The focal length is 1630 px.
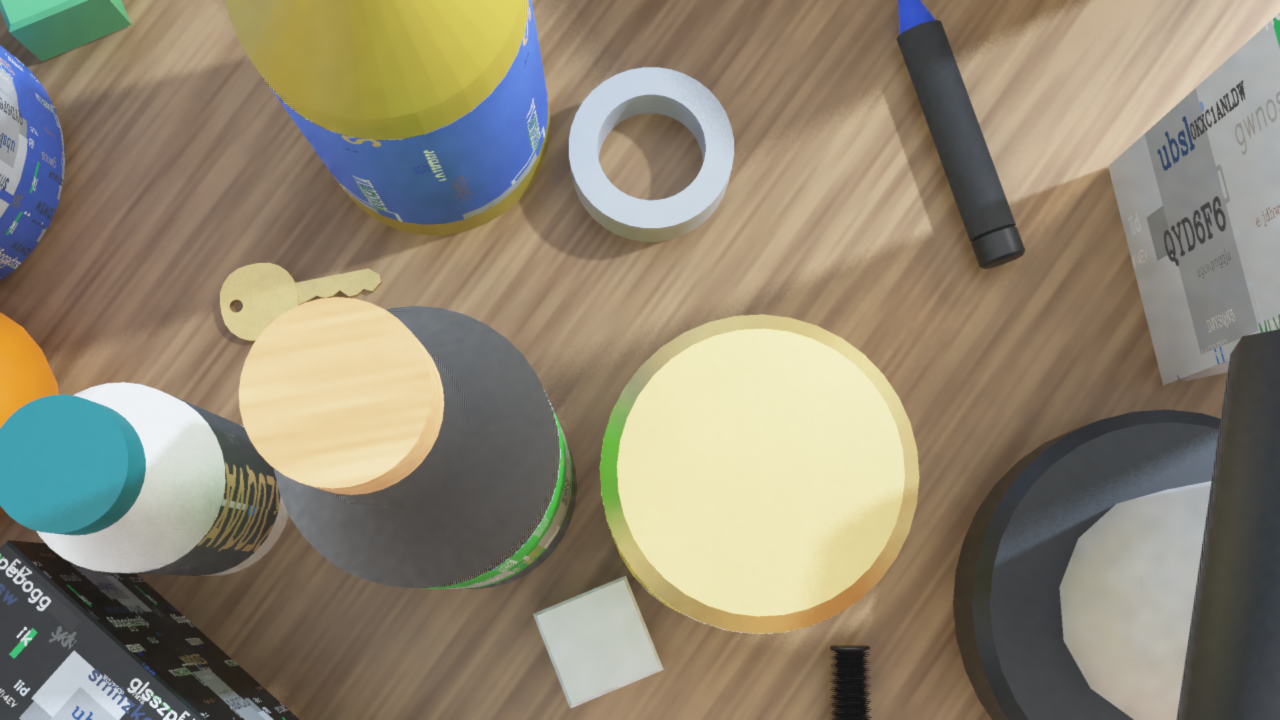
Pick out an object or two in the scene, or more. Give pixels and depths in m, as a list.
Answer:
- marker [957,137]: 0.484 m
- bottle [139,483]: 0.361 m

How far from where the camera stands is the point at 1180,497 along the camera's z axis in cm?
39.1

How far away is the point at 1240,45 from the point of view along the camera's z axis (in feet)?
1.651

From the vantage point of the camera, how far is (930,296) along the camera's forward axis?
492 millimetres

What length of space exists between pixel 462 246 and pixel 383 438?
245 mm

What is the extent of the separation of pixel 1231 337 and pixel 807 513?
136 millimetres

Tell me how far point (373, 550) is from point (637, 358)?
176mm

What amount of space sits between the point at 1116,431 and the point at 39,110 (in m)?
0.320

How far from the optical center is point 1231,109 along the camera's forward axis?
40.1 cm

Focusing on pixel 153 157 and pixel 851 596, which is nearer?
pixel 851 596

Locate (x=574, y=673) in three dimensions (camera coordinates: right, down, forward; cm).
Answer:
(-1.8, 8.6, 44.8)

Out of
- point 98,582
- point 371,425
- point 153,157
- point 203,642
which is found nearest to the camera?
point 371,425

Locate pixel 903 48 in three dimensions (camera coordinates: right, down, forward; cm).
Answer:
(8.0, -9.4, 49.3)

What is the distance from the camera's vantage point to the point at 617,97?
48.0 cm

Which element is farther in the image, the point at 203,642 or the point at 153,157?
the point at 153,157

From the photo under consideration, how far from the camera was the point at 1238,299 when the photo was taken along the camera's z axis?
1.377 feet

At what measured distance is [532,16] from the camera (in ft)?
1.342

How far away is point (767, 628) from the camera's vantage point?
0.372 metres
